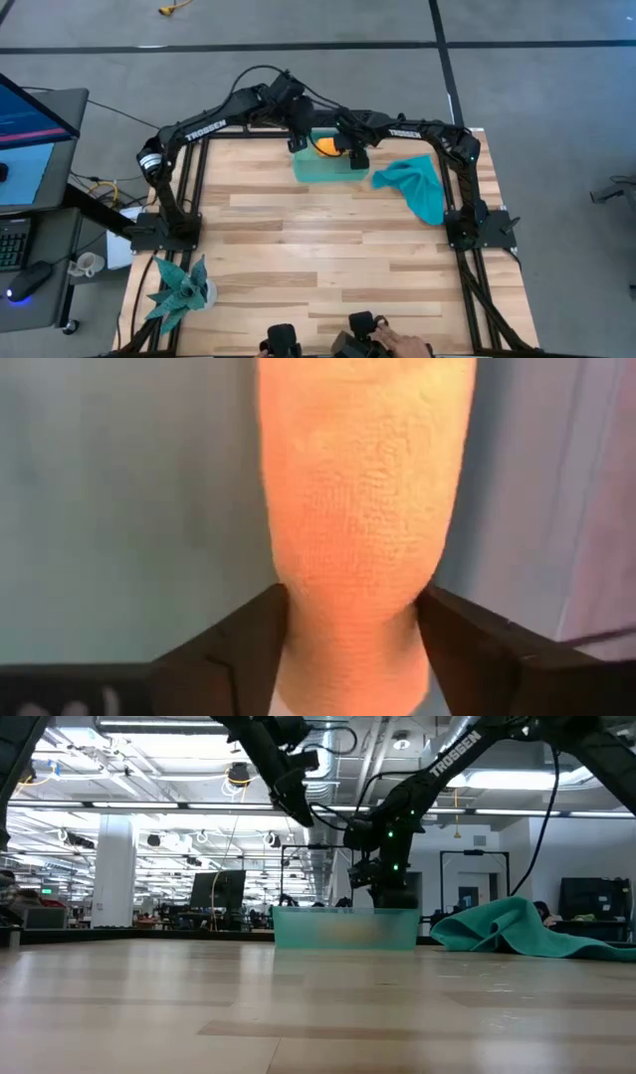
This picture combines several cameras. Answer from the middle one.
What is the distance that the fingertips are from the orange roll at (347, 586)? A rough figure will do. roughly 2 cm
